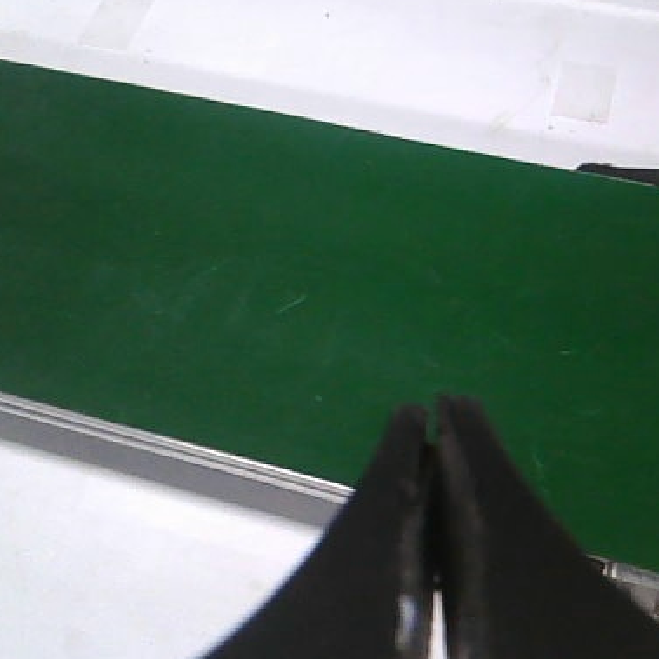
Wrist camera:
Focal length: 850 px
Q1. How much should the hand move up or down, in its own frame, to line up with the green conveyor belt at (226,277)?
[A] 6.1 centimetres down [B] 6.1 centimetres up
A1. A

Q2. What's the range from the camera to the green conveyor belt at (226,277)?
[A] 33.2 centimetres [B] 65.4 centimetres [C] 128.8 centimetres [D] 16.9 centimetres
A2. A

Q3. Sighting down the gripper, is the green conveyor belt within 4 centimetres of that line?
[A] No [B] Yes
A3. A

